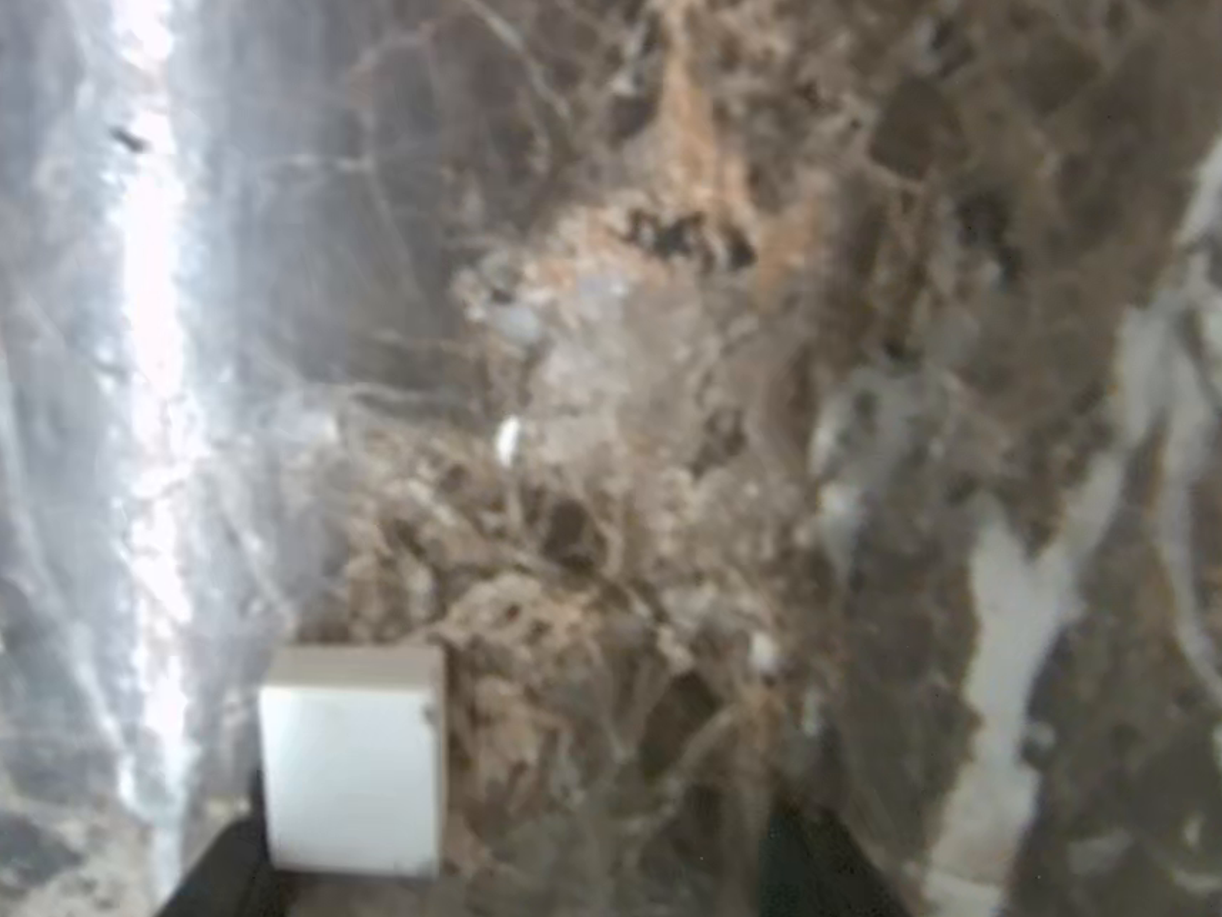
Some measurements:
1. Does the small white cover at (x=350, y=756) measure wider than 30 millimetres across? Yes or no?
No.
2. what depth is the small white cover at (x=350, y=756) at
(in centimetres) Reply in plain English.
Along the camera's viewing axis, the small white cover at (x=350, y=756) is 9.3 centimetres out.
